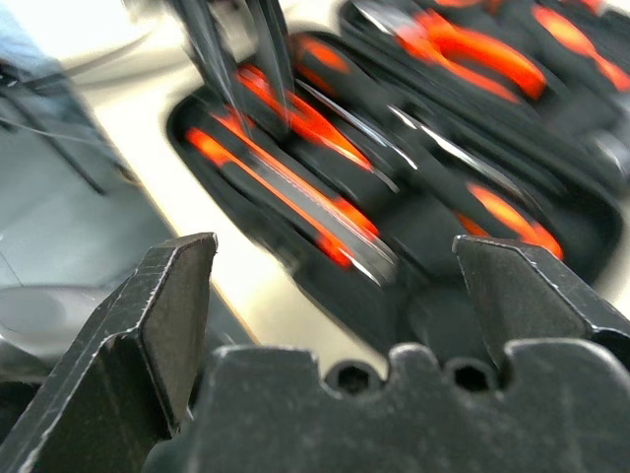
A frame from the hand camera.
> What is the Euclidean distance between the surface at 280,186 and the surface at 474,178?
4.4 inches.
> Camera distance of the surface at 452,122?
9.1 inches.
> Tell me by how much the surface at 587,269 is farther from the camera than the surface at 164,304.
4.7 inches.
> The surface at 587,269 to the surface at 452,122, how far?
4.2 inches.
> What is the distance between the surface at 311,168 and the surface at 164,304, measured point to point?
6.7 inches.
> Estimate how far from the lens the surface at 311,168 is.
8.9 inches.
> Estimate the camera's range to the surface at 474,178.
8.7 inches.
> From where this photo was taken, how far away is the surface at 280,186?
8.5 inches.
